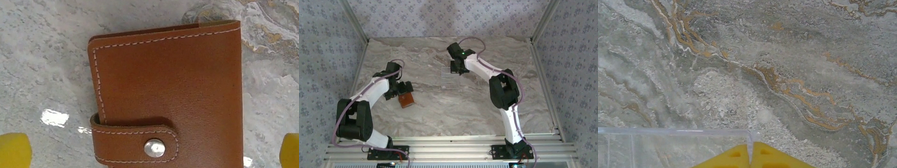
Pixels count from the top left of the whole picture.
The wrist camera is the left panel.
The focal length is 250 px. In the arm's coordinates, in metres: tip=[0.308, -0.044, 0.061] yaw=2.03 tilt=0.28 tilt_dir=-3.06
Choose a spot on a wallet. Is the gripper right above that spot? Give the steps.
Wallet: pixel (167, 91)
Spot straight below the gripper: (149, 117)
Gap right in the image ≈ 0.009 m
Gap up in the image ≈ 0.012 m
Image right, in the arm's axes = (cos(yaw), sin(yaw)) = (cos(2.03), sin(2.03)) = (-0.443, 0.896)
Image up, in the arm's axes = (-sin(yaw), cos(yaw)) = (-0.896, -0.443)
Move = gap right * image right + gap up * image up = 0.009 * (-0.443, 0.896) + 0.012 * (-0.896, -0.443) = (-0.015, 0.003) m
New position = tip + move = (0.308, -0.044) + (-0.015, 0.003) = (0.293, -0.041) m
Distance to move = sqrt((-0.015)^2 + 0.003^2) = 0.015 m
Lined up (within 0.02 m)? 0.015 < 0.02, so yes
